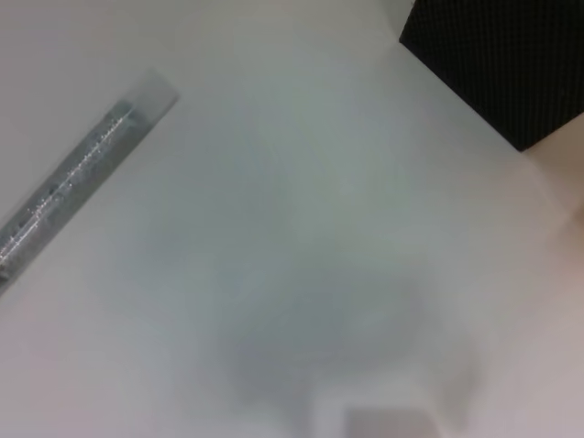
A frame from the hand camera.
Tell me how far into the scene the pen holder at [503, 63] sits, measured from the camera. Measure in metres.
0.195 m.
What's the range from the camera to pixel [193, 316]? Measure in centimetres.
21.6 cm or so.
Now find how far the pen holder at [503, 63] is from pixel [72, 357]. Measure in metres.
Best guess: 0.190 m.
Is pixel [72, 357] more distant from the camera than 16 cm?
yes
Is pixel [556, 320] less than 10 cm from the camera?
no
